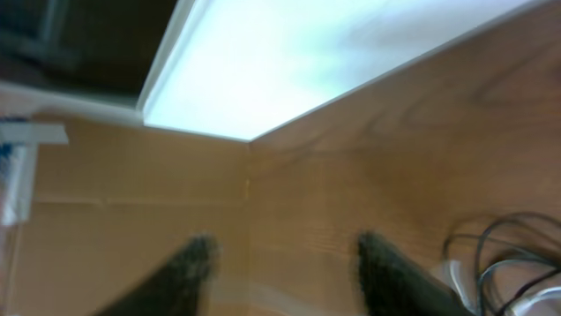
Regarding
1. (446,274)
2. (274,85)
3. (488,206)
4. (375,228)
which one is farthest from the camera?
(274,85)

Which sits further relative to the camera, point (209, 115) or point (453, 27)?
point (209, 115)

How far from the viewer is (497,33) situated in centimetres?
39.7

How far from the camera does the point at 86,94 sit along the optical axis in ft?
2.509

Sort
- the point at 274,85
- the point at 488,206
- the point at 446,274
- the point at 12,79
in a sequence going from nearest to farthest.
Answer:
the point at 488,206 < the point at 446,274 < the point at 274,85 < the point at 12,79

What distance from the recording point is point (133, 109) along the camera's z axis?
0.824 metres

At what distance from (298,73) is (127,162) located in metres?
0.548

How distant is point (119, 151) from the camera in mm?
786

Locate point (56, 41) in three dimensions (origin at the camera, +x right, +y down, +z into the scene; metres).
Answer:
(-0.555, -0.287, 0.692)

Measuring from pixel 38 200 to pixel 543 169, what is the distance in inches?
37.68

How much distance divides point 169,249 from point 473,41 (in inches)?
32.85

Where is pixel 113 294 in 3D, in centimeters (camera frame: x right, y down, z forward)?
(-42.5, 34.7, 71.7)

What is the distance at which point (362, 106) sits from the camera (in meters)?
0.589

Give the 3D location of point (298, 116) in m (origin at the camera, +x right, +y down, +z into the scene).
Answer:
(0.049, -0.111, 0.776)

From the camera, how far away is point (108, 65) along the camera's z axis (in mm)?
722

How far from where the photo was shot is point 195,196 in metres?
0.877

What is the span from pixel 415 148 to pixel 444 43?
6.86 inches

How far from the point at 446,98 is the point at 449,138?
0.064m

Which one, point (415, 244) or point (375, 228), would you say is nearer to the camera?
point (415, 244)

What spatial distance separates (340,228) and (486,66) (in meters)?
0.381

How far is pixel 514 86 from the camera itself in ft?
1.230

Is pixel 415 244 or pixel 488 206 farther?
pixel 415 244

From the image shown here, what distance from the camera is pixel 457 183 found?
1.381 feet
